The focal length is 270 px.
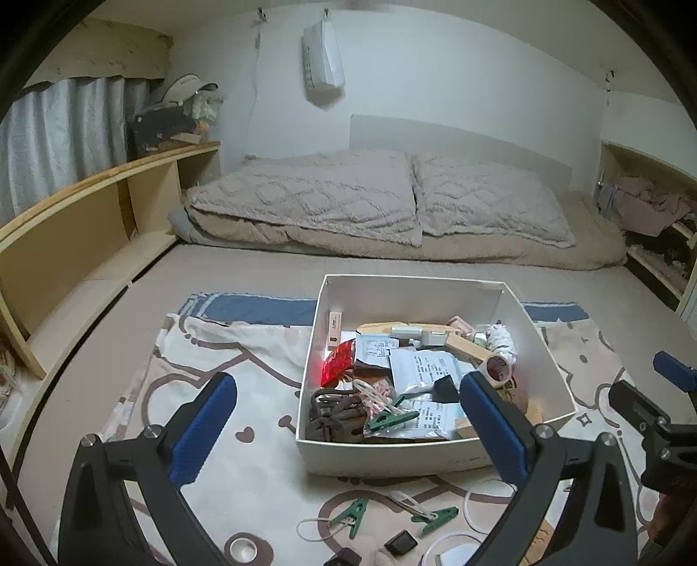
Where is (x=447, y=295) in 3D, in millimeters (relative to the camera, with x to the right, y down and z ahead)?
(165, -4, 413)

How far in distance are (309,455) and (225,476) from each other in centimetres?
12.9

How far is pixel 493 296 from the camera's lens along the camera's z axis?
16.04 inches

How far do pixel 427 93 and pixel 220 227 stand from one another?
36.40 inches

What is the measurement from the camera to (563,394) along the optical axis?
22.2 cm

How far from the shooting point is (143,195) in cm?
69.5

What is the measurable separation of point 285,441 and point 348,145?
1.02 meters

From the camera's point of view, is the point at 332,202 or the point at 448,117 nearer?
the point at 332,202

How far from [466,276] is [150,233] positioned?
1067 millimetres

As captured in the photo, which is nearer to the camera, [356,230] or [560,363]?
[560,363]

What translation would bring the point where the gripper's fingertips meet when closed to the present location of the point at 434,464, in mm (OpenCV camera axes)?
(92, 139, 98)

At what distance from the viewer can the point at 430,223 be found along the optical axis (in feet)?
2.44

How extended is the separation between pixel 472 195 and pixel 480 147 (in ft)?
1.24

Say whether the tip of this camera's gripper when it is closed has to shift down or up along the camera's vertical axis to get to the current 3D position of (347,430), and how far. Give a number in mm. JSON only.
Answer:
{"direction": "down", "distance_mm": 98}

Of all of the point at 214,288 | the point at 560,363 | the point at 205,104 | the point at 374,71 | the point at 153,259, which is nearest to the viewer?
the point at 560,363

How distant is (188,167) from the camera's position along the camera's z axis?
94.2 centimetres

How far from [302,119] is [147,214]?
697 millimetres

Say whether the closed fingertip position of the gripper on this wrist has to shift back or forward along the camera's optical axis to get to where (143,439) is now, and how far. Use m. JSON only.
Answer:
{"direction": "back", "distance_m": 0.075}

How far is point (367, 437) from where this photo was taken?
24.6cm

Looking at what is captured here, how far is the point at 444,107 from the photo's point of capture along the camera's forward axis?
82.5cm

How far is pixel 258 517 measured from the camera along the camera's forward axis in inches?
8.09

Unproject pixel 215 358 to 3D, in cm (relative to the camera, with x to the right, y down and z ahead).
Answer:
(-20.7, 9.7, 38.2)

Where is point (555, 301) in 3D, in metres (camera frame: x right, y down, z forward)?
(0.580, 0.009, 0.573)

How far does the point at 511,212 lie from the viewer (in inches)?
29.24

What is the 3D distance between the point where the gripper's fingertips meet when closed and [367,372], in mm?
212

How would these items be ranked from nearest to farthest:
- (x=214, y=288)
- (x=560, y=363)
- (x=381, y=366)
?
(x=381, y=366)
(x=560, y=363)
(x=214, y=288)

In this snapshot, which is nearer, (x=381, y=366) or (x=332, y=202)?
(x=381, y=366)
